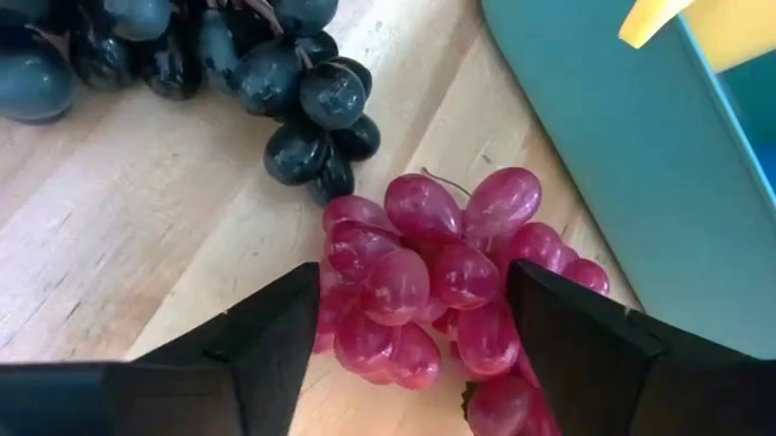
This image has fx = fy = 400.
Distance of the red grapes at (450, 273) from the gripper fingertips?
14 mm
